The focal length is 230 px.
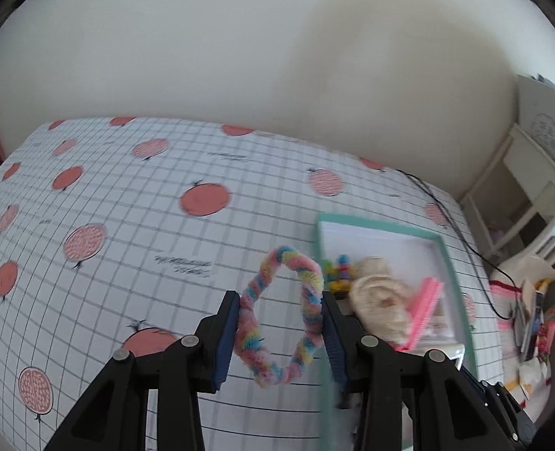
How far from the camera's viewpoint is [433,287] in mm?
202

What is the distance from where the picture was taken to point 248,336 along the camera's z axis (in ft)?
0.356

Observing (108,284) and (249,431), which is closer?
(249,431)

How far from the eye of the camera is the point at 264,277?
0.128 m

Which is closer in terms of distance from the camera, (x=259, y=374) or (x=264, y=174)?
(x=259, y=374)

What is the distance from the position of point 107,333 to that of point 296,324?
0.653 ft

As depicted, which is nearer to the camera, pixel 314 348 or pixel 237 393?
pixel 314 348

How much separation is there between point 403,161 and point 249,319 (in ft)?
1.765

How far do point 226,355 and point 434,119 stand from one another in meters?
0.573

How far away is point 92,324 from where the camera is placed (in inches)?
6.70

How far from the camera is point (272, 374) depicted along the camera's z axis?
101mm

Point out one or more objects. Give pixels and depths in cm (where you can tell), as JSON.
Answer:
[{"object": "pomegranate tablecloth", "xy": [126, 213], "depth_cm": 26.6}, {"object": "fuzzy rainbow hair tie", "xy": [308, 281]}, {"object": "teal tray", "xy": [454, 281], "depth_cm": 26.7}]

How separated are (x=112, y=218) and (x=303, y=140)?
0.371 metres

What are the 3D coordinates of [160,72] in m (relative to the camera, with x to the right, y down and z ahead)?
(-0.258, -0.344, 0.390)

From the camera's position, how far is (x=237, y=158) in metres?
0.373

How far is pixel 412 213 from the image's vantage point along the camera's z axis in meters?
0.381

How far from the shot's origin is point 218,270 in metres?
0.244

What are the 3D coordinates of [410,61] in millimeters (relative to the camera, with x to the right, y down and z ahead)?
(260, -330, 321)
